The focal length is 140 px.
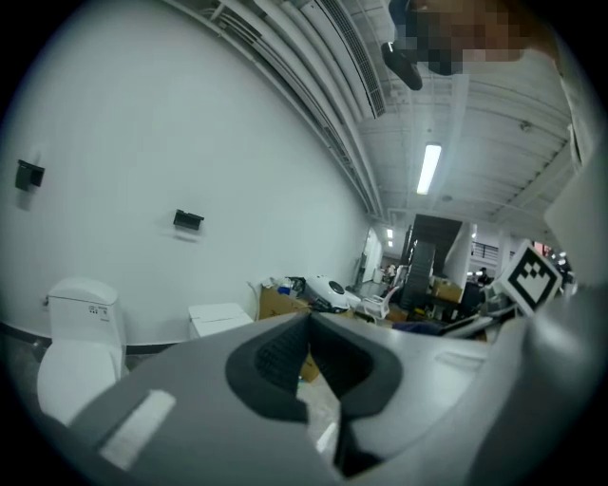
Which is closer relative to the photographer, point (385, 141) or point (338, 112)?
point (338, 112)

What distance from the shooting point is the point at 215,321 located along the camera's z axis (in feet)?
2.537

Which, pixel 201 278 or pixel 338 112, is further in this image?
pixel 338 112

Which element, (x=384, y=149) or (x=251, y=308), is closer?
(x=251, y=308)

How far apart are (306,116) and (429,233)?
13.918ft

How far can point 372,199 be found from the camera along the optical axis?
3.137 metres

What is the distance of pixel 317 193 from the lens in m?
1.933

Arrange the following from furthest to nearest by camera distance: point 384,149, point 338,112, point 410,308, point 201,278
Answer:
point 410,308, point 384,149, point 338,112, point 201,278

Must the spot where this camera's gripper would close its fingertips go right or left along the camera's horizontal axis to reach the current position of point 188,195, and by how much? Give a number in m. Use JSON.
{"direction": "left", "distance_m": 0.793}

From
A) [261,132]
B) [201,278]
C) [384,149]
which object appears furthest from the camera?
[384,149]

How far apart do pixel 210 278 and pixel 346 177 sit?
2.712 m

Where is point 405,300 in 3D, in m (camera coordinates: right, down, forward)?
(2.467, 1.419, 3.044)

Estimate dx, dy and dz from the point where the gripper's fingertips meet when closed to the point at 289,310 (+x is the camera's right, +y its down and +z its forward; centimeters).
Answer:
(-16.2, 53.6, 107.6)

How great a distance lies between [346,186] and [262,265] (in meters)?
2.207

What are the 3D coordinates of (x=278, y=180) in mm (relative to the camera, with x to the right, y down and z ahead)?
(-282, -640, 1360)

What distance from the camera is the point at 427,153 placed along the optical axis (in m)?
1.264

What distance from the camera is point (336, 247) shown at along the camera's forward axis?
2.779m

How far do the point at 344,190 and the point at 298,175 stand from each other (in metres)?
1.352

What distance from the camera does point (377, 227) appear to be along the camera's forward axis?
4854mm

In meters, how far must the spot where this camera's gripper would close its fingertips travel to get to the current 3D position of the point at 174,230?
1.083

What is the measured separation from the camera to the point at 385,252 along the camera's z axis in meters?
5.028

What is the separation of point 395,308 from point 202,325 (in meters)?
3.793

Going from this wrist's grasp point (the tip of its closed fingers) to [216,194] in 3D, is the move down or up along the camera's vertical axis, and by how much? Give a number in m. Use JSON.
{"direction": "up", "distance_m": 0.421}

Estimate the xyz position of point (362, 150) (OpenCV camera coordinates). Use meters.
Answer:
(0.781, -1.318, 1.726)

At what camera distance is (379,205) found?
327.2 cm

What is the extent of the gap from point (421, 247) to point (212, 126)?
4.414m

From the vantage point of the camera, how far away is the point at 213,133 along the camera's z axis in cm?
76.7
